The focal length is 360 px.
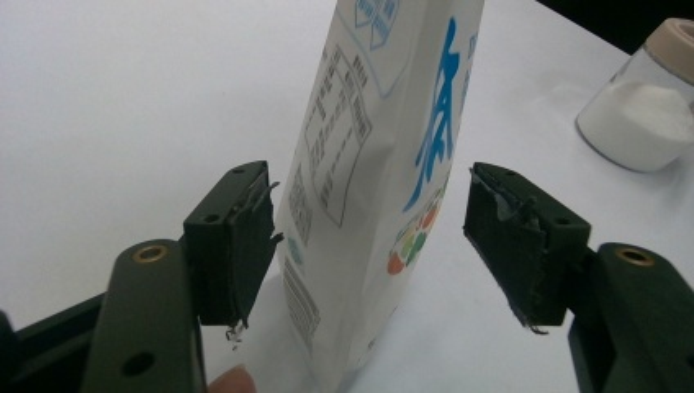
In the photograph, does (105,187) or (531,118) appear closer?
(105,187)

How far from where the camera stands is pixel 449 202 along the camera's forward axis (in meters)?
0.222

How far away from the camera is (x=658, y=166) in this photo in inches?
11.38

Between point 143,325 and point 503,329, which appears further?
point 503,329

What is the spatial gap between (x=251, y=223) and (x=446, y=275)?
131 millimetres

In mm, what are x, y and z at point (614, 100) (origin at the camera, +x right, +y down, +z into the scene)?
(216, -77, 284)

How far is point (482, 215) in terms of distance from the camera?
0.327ft

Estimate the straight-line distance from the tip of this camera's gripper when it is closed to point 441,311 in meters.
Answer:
0.098

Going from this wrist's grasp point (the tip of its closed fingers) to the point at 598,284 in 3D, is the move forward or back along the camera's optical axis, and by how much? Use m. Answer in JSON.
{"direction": "back", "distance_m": 0.040}

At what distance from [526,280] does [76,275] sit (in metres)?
0.164

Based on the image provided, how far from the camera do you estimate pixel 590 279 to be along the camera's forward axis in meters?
0.071

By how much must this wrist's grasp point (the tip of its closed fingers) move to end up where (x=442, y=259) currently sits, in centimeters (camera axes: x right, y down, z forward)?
(4.7, 3.9, 8.5)

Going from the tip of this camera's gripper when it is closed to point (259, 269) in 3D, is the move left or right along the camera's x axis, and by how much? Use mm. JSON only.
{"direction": "left", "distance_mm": 27}

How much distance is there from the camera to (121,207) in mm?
167

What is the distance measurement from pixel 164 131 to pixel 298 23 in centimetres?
17.8

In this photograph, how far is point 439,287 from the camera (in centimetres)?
18.1

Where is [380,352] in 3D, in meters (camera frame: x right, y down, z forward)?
(0.014, 0.067, 0.153)

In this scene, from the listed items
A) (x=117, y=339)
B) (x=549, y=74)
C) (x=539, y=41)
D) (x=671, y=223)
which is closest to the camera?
(x=117, y=339)

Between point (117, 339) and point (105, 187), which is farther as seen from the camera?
point (105, 187)

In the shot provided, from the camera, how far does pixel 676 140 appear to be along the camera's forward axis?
10.50 inches

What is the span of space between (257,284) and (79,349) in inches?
1.49

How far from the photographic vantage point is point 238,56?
268 mm

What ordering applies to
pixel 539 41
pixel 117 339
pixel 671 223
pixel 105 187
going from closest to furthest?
pixel 117 339
pixel 105 187
pixel 671 223
pixel 539 41

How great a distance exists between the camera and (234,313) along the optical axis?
78mm

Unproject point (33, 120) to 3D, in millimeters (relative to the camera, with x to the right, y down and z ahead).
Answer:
(-166, -40, 186)

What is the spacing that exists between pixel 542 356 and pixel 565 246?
0.127m

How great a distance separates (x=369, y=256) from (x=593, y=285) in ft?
0.154
